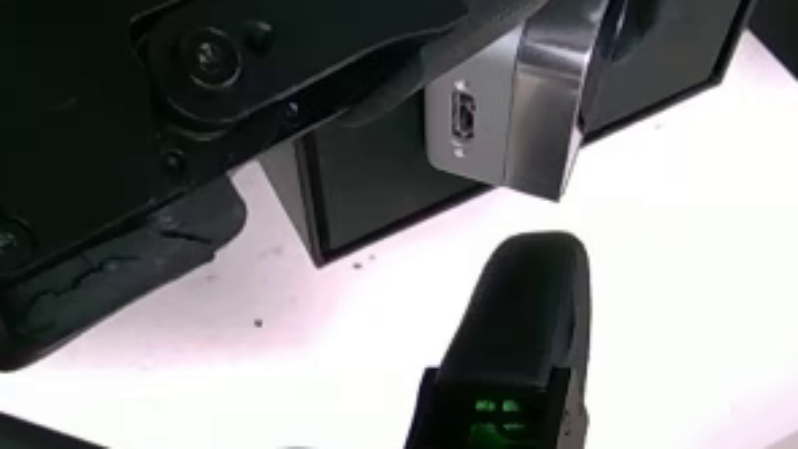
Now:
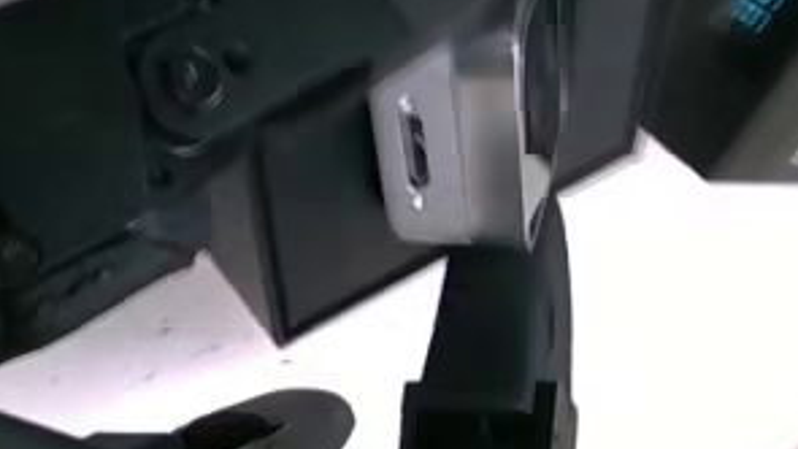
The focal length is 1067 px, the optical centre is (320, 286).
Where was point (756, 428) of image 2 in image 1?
out of view
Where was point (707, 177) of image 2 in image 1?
out of view
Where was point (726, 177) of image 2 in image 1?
out of view
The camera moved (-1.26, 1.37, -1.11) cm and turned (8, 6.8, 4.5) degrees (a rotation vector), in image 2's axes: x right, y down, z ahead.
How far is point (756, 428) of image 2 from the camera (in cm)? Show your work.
Match in image 1: out of view, so can't triangulate
Depth by eye ~ 64.5 cm
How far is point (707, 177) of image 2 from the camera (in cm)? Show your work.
Match in image 1: out of view, so can't triangulate
Depth by eye ~ 25.5 cm
